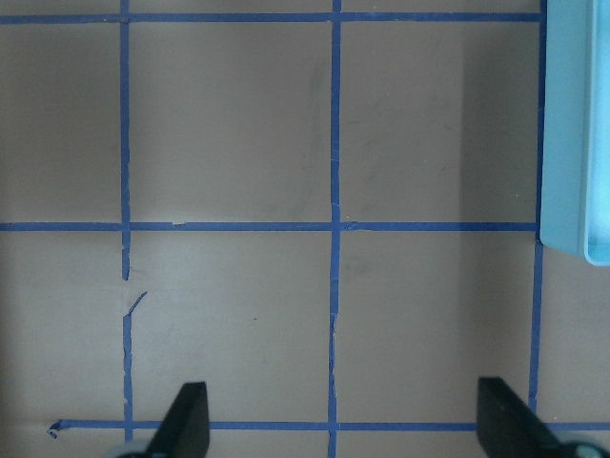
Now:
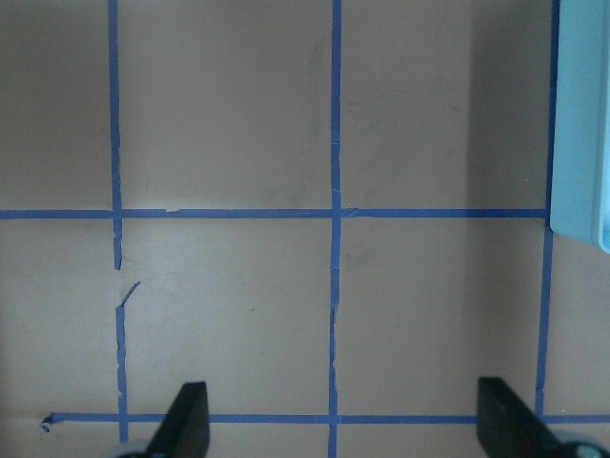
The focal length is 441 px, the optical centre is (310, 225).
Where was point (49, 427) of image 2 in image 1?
[56, 434]
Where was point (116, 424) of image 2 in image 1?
[122, 430]
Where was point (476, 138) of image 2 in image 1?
[468, 156]
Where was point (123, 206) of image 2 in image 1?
[131, 219]
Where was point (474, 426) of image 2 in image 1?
[469, 431]
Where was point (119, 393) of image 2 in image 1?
[125, 400]
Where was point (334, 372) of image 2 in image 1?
[333, 380]
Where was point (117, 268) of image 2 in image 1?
[125, 279]
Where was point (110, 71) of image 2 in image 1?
[121, 91]
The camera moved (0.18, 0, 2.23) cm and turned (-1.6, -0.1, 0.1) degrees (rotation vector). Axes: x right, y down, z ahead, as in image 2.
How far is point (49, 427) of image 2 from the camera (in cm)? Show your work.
In image 1: (56, 434)
Lens distortion: small
Without the rotation = (56, 434) rotated by (1.6, 0.1, -0.1) degrees = (61, 419)
Shift in x = 61 - 49 = 12 px
Pixels from centre = 61 - 310 = -249 px
Depth = (focal length * move right - pixels from centre * move ahead) / shift = (441 * 0.18 - (-249) * 2.23) / 12 = (79.38 - (-555.27)) / 12 = 634.65 / 12 = 52.9 cm
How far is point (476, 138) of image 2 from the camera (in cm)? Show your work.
In image 1: (468, 156)
Lens distortion: small
Without the rotation = (468, 156) rotated by (1.6, 0.1, -0.1) degrees = (469, 143)
Shift in x = 469 - 476 = -7 px, too small to triangulate
Depth by eye ~ 48.9 cm
